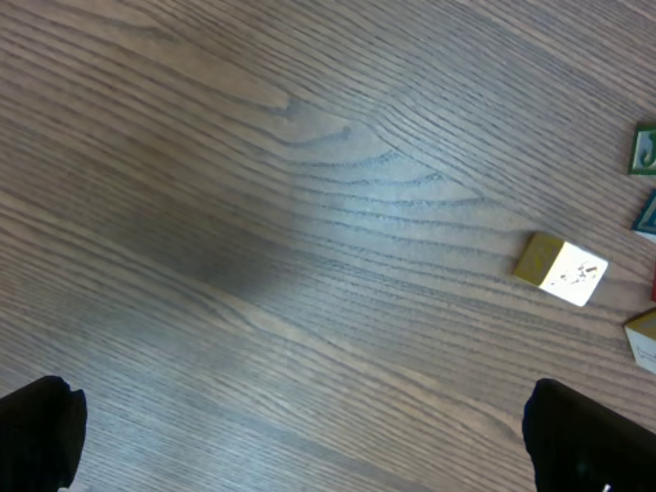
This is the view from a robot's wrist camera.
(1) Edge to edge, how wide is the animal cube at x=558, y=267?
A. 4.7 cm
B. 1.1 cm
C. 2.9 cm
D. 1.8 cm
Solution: C
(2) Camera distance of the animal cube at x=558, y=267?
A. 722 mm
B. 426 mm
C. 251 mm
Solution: C
